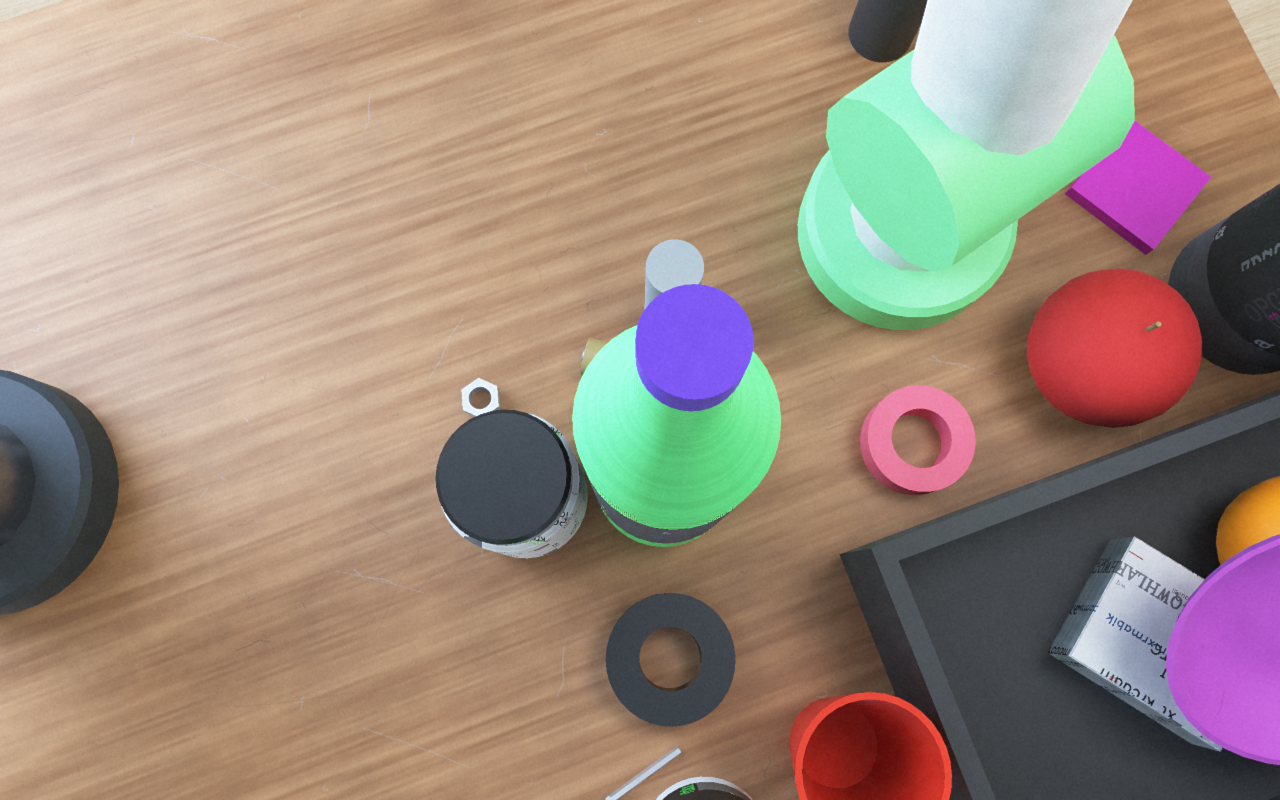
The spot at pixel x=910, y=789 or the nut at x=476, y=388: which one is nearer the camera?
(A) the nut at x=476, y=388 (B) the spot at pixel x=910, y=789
B
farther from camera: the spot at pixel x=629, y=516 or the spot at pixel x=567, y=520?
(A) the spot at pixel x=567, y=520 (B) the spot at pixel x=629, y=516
A
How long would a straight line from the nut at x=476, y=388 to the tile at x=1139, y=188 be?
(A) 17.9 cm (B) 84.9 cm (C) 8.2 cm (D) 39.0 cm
D
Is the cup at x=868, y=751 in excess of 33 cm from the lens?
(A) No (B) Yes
B
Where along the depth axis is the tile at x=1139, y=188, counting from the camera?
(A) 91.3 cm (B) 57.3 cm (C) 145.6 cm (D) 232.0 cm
B
